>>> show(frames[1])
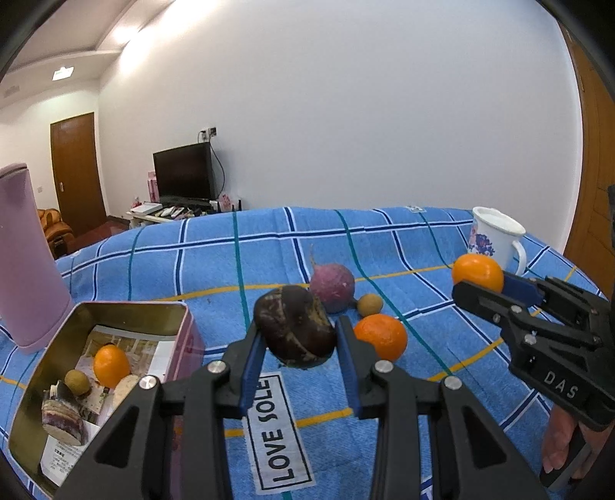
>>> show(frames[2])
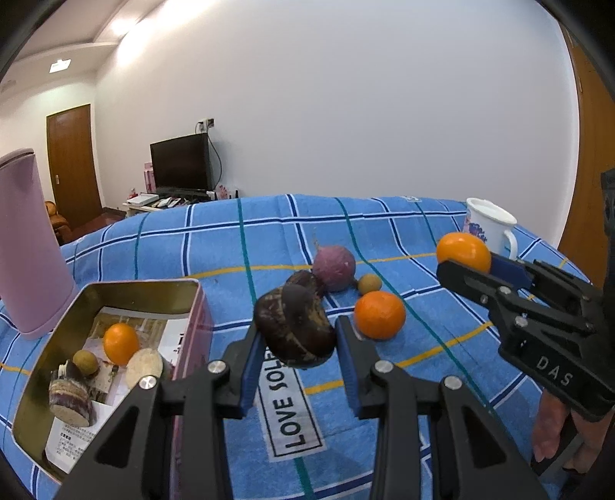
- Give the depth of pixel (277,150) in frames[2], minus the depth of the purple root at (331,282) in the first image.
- 1137 mm
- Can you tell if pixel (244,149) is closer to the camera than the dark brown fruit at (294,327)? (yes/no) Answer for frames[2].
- no
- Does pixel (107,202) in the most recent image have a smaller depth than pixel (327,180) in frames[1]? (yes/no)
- no
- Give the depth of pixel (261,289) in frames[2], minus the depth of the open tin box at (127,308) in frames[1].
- 77 mm
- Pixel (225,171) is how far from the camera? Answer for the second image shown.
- 1595 mm
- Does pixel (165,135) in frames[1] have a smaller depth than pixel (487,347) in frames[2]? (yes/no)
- no
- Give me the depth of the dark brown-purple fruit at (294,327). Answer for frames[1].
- 95 mm
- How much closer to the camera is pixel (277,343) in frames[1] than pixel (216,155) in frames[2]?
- 1459 mm
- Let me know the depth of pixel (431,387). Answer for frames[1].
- 67 mm
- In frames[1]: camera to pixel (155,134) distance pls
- 1755 mm
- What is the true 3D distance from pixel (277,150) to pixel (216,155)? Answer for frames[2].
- 534 mm
